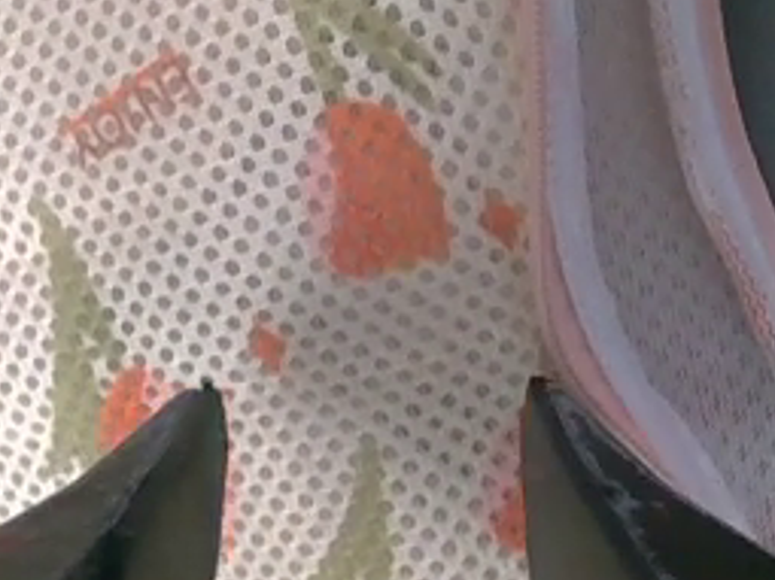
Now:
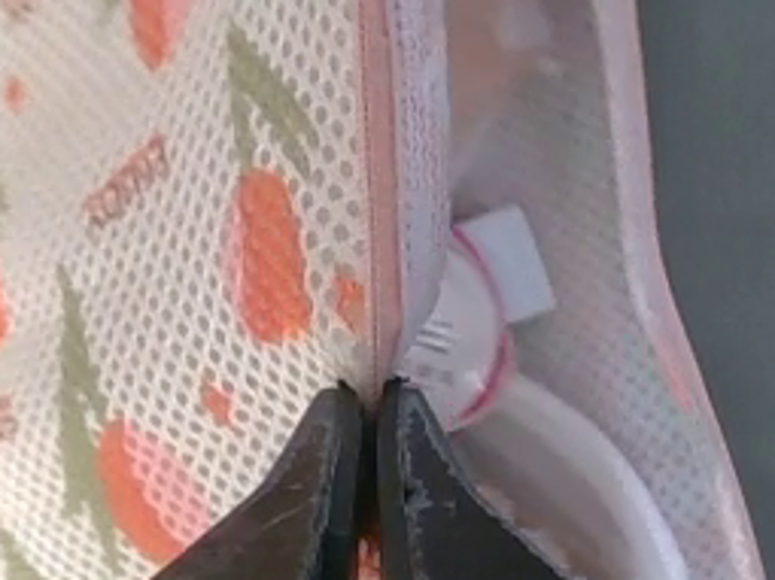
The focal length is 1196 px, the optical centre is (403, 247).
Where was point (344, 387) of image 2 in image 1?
moved
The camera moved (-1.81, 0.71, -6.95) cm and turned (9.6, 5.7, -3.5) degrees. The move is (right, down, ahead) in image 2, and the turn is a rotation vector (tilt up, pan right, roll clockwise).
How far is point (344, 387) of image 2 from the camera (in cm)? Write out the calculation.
In image 1: it moved, so can't triangulate
Depth ≈ 14.5 cm
